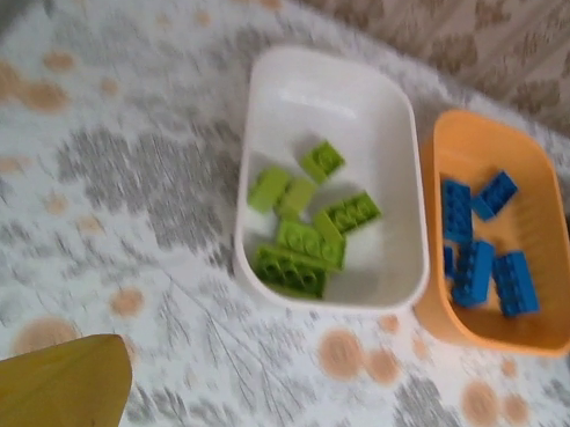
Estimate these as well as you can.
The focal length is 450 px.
How far to the side of the end effector does the white bowl at <318, 82> lie in centimeters? Round it. Write numbers in words. three centimetres left
what is distance of the white bowl at <318, 82> to the camera
Report lengths in centimeters. Round it. Write numbers in words. forty-six centimetres
